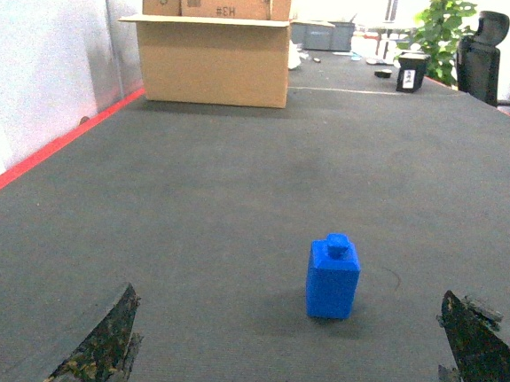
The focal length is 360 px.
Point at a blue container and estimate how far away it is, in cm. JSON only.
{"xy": [333, 273], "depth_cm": 35.3}
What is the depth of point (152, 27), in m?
1.052
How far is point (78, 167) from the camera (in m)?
0.710
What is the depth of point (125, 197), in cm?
61.0
